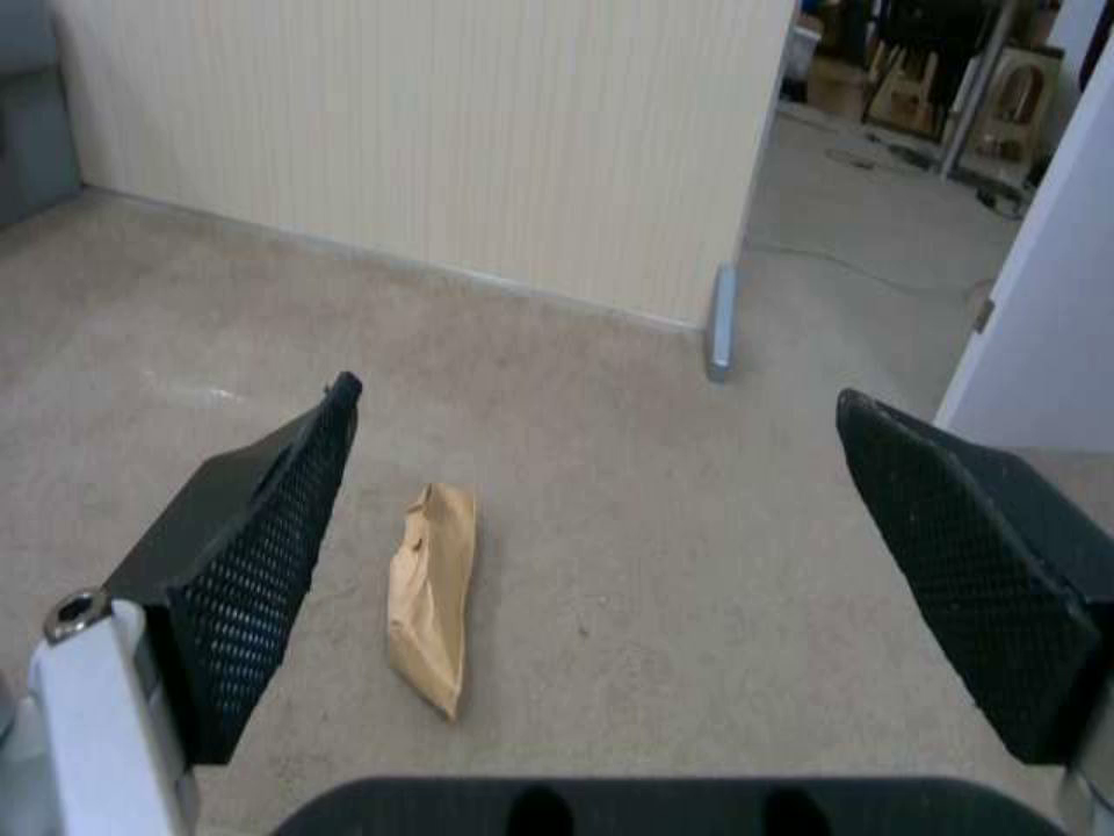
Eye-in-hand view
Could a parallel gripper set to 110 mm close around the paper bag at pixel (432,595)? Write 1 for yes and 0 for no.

1

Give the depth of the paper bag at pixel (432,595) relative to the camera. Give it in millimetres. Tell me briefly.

Maybe 522 mm.

